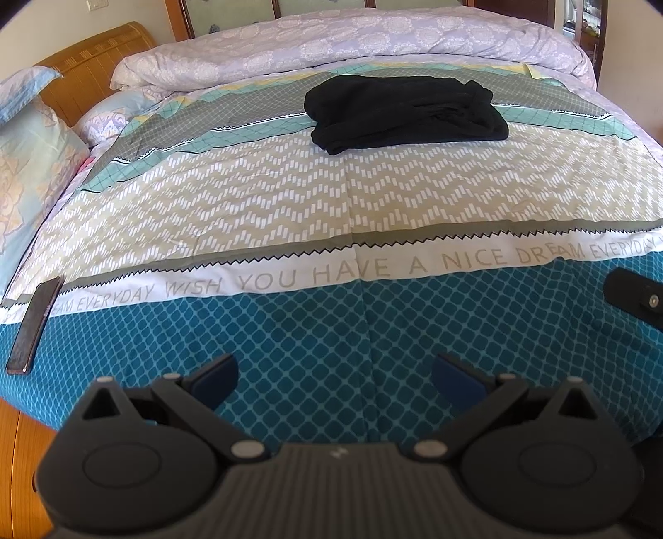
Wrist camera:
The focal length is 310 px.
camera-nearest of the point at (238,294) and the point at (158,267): point at (238,294)
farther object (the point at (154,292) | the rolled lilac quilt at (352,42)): rolled lilac quilt at (352,42)
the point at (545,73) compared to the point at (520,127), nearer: point at (520,127)
